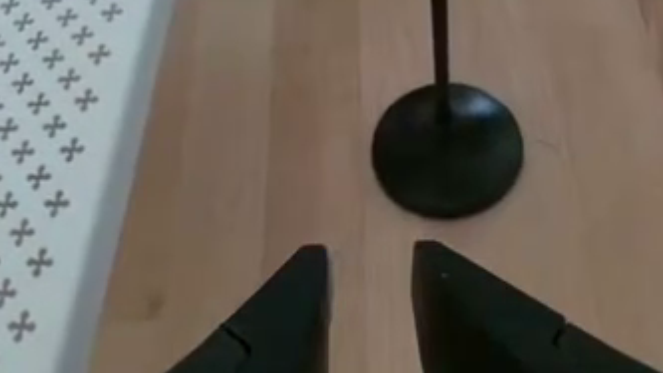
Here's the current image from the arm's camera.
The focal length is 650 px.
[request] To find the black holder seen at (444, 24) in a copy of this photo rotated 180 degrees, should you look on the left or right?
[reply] left
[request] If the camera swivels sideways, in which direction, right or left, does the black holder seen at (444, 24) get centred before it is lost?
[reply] right
